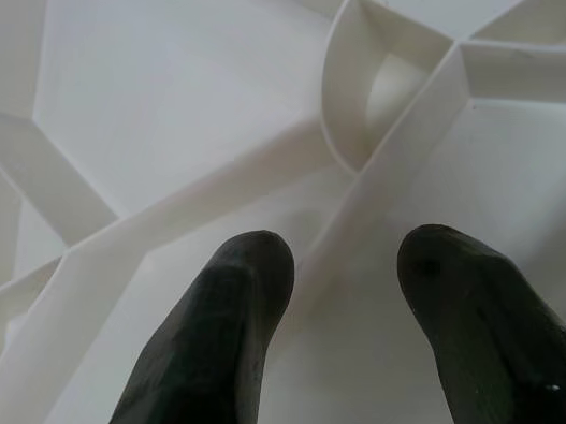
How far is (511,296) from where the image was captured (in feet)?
0.210

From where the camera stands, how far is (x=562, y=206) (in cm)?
10.6

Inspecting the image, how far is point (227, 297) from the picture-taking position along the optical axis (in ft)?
0.223

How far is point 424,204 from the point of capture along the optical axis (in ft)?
0.388

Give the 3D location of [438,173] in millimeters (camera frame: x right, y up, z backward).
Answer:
(43, 10, -118)

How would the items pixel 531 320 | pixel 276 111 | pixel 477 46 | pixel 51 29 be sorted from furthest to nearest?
pixel 51 29, pixel 276 111, pixel 477 46, pixel 531 320

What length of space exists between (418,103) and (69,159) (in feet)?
0.489

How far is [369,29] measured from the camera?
0.122 metres

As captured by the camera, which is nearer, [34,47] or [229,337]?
[229,337]

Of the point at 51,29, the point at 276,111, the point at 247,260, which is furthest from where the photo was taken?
the point at 51,29

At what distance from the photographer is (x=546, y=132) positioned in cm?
10.6

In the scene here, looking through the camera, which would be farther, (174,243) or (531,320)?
(174,243)

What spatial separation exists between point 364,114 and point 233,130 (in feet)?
0.153

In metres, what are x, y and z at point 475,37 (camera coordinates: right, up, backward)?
(0.046, 0.042, -0.102)

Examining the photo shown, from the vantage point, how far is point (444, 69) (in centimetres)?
10.8

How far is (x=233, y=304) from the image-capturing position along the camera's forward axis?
0.067m

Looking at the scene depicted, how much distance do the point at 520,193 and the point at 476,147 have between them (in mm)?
16

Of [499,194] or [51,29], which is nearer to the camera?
[499,194]

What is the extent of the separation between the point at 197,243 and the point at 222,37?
71mm

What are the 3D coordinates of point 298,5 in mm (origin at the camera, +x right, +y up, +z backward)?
(5, 65, -138)

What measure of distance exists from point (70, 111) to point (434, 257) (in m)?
0.175

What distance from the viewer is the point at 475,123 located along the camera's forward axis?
0.114 m
